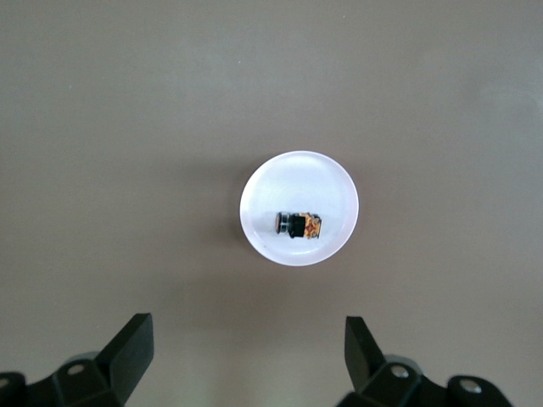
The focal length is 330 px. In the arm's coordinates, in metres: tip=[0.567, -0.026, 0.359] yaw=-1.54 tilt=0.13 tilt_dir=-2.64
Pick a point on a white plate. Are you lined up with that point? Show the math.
White plate: pixel (299, 181)
Going straight down, the gripper lands at: (250, 191)
Error right in the picture ≈ 0.075 m
Error up in the picture ≈ 0.013 m
Picture right, in the arm's axes = (cos(yaw), sin(yaw)) = (cos(-1.54), sin(-1.54)) = (0.031, -1.000)
Picture up, in the arm's axes = (-sin(yaw), cos(yaw)) = (1.000, 0.031)
Move = error right * picture right + error up * picture up = 0.075 * (0.031, -1.000) + 0.013 * (1.000, 0.031) = (0.015, -0.075) m
New position = tip + move = (0.567, -0.026) + (0.015, -0.075) = (0.582, -0.101) m
Length of the move = sqrt(0.015^2 + (-0.075)^2) = 0.076 m
Lined up (within 0.02 m)? 0.076 >= 0.02, so no
